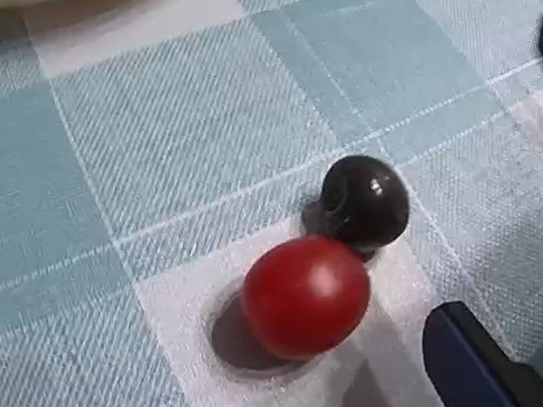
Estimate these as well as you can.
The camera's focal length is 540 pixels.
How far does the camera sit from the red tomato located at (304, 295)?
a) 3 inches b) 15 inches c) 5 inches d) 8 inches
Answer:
c) 5 inches
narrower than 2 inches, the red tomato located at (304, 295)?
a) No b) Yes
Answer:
b) Yes
